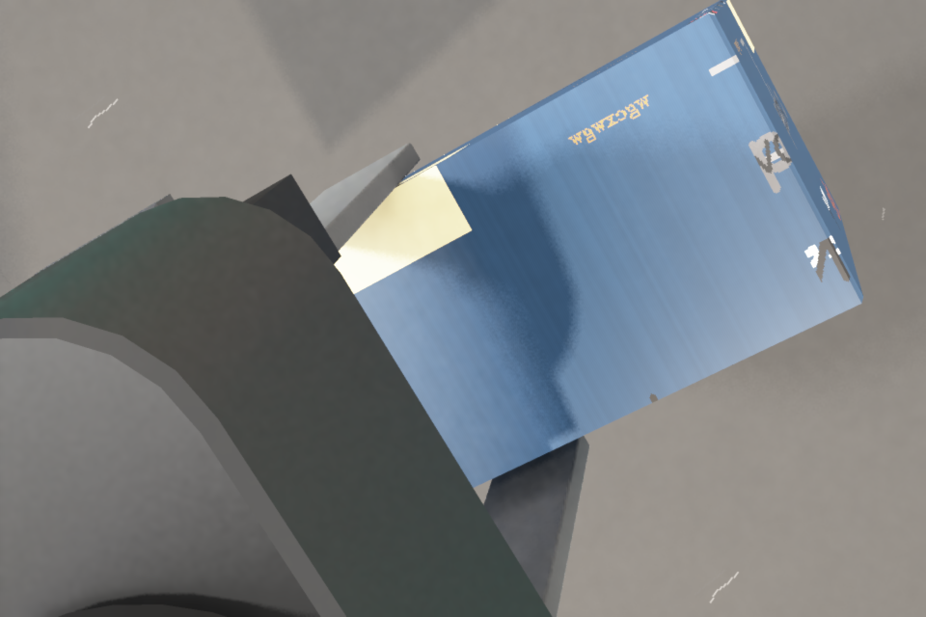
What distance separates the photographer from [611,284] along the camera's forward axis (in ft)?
0.877

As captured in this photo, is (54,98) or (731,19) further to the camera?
(54,98)

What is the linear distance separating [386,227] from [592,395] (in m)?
0.051

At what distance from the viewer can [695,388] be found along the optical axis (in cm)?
52.5

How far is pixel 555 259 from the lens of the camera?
0.880 ft

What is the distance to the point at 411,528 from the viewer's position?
6.34 inches

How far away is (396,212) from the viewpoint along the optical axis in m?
0.273

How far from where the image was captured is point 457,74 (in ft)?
1.758

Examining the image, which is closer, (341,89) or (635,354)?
(635,354)

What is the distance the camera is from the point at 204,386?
13.5 centimetres

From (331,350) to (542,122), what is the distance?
0.361 feet

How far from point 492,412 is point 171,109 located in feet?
0.963

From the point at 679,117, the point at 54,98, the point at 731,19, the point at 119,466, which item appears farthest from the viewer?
the point at 54,98

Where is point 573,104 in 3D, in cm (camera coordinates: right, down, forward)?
(2.0, -3.7, 26.1)

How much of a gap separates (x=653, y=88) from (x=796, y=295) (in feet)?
0.152

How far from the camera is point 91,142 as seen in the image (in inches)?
20.82

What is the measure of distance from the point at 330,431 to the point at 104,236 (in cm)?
3.9

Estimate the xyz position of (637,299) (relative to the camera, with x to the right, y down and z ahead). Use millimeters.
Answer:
(33, -2, 267)

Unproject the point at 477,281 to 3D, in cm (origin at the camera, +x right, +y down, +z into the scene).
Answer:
(0.3, -0.5, 27.2)

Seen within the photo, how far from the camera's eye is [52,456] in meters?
0.136

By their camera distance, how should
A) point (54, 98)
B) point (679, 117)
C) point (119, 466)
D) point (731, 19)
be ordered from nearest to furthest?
point (119, 466) → point (679, 117) → point (731, 19) → point (54, 98)

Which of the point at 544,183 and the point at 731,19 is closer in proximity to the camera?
the point at 544,183

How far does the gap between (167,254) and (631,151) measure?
126mm
